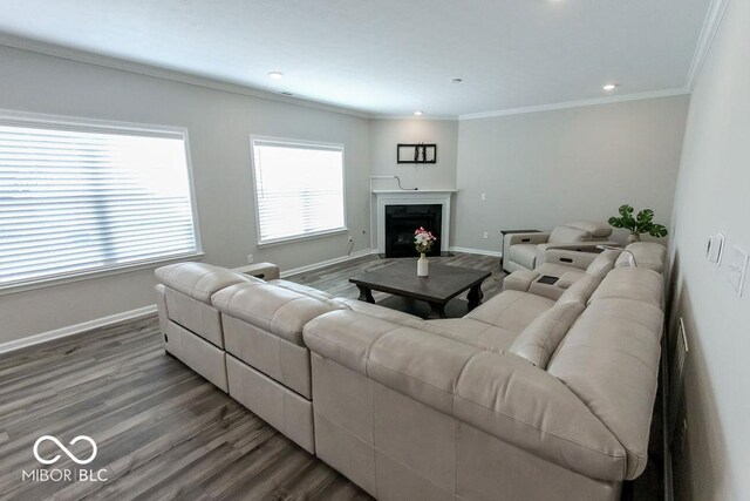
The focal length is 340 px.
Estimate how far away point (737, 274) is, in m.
1.040
